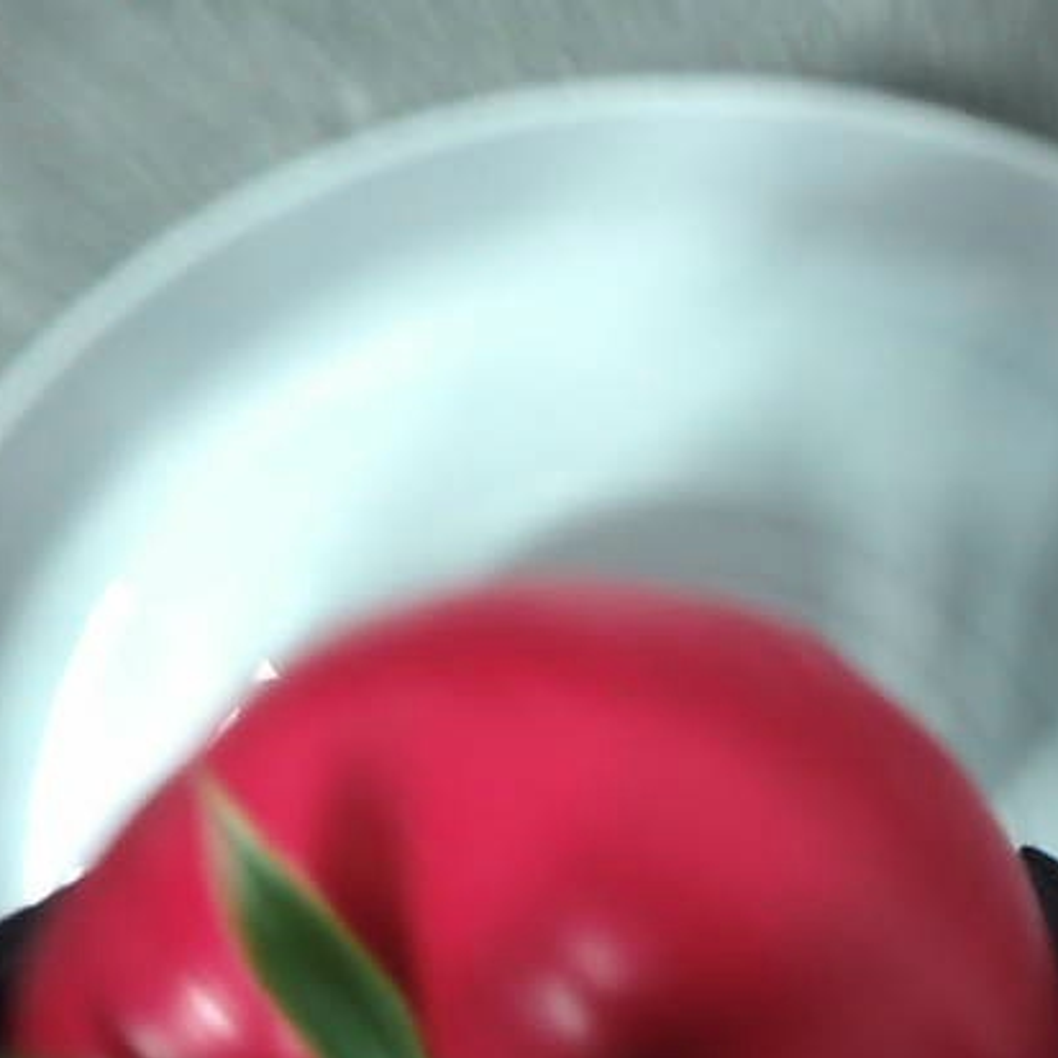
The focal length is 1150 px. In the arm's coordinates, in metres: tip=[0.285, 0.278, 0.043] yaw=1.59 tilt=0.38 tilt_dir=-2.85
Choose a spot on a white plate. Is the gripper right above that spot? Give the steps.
White plate: pixel (854, 359)
Where the gripper would land: (585, 888)
Gap right in the image ≈ 0.027 m
Gap up in the image ≈ 0.058 m
Image right, in the arm's axes = (cos(yaw), sin(yaw)) = (cos(1.59), sin(1.59)) = (-0.019, 1.000)
Image up, in the arm's axes = (-sin(yaw), cos(yaw)) = (-1.000, -0.019)
Move = gap right * image right + gap up * image up = 0.027 * (-0.019, 1.000) + 0.058 * (-1.000, -0.019) = (-0.059, 0.026) m
Target = tip + move = (0.285, 0.278) + (-0.059, 0.026) = (0.226, 0.304) m
Length of the move = sqrt((-0.059)^2 + 0.026^2) = 0.064 m
Lined up (within 0.02 m)? 0.064 >= 0.02, so no
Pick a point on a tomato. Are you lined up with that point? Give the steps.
Tomato: pixel (695, 915)
Where the gripper would land: (585, 888)
Gap right in the image ≈ 0.011 m
Gap up in the image ≈ 0.012 m, after correcting for the viewing angle (in raw pixels, the point is below the landing spot)
Image right, in the arm's axes = (cos(yaw), sin(yaw)) = (cos(1.59), sin(1.59)) = (-0.019, 1.000)
Image up, in the arm's axes = (-sin(yaw), cos(yaw)) = (-1.000, -0.019)
Move = gap right * image right + gap up * image up = 0.011 * (-0.019, 1.000) + 0.012 * (-1.000, -0.019) = (-0.012, 0.011) m
Target = tip + move = (0.285, 0.278) + (-0.012, 0.011) = (0.273, 0.289) m
Length of the move = sqrt((-0.012)^2 + 0.011^2) = 0.016 m
Lined up (within 0.02 m)? 0.016 < 0.02, so yes
